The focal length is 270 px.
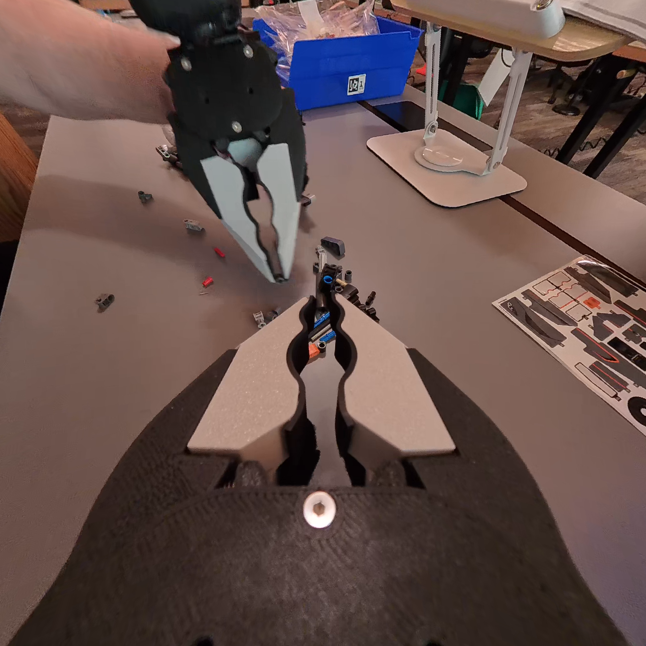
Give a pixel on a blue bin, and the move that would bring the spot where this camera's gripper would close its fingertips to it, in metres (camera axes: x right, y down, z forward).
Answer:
[350,67], offset (0.053, -0.481, 0.373)

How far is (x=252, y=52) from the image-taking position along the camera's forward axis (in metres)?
0.17

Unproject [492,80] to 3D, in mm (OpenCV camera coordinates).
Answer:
(1289, -1850, 2066)

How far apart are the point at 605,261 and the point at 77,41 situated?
1.865 ft

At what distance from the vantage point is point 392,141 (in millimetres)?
469

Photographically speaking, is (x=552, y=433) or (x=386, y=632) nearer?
(x=386, y=632)

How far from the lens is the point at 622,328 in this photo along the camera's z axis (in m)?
0.25

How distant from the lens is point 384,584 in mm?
41

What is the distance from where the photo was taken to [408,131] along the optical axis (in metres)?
0.51

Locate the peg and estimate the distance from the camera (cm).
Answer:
(279, 279), 24.9 cm

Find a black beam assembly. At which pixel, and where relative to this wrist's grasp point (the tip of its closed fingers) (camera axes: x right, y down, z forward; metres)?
[326, 282], offset (0.001, -0.007, -0.009)

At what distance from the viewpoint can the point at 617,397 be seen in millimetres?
213

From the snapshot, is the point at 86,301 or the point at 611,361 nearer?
the point at 611,361

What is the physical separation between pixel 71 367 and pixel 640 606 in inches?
15.79

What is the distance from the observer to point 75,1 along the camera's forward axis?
1227 mm

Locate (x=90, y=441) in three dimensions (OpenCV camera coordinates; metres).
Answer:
(-0.162, 0.083, 0.189)

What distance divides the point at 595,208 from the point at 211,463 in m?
0.54

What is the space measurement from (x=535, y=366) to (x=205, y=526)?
0.27 meters

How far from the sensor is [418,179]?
397 mm

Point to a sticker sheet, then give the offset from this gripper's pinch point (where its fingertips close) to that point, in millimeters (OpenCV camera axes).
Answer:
(594, 332), offset (250, 24, 97)
